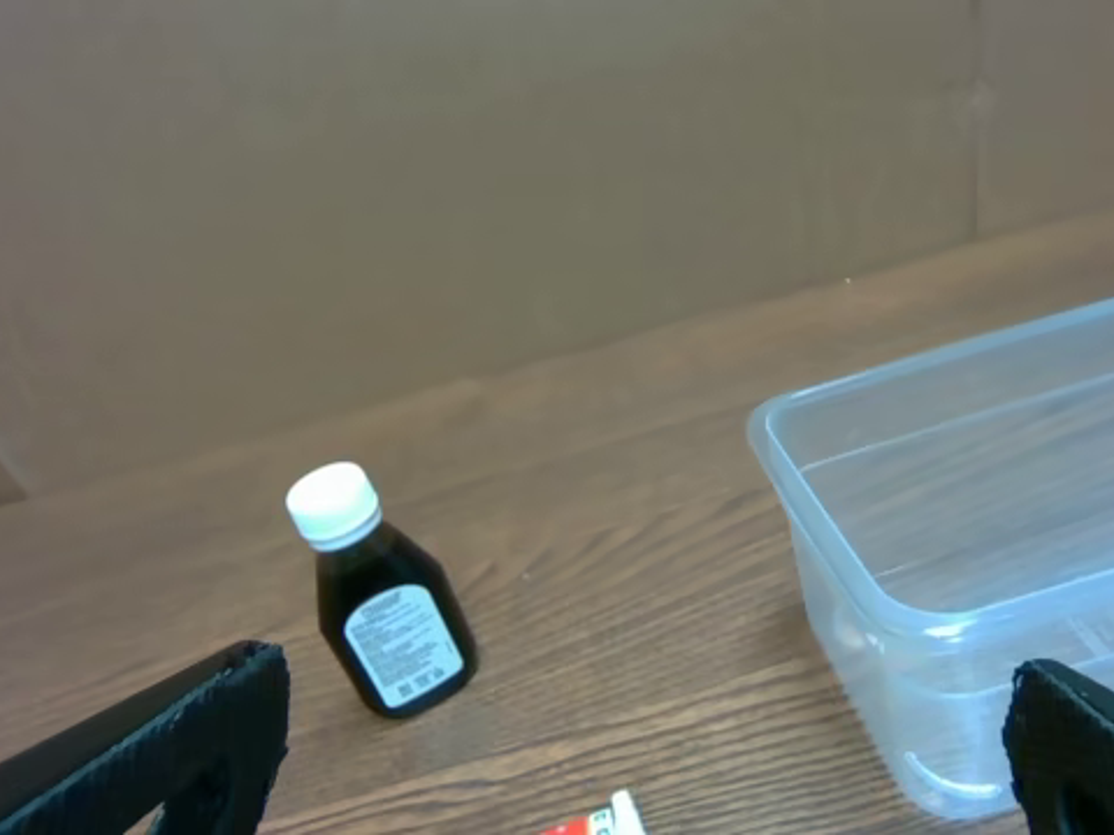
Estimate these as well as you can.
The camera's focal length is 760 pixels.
Question: What gripper opening do I need for the white cap at (330,497)? Tell me briefly.
Answer: Just about 30 mm.

Question: What's the z-distance of the white cap at (330,497) from the camera? Tell me briefly.
Answer: Close to 276 mm.

Question: how far away is the white cap at (330,497) from the container at (1084,488)
Tell me briefly.
Answer: Estimated: 328 mm.

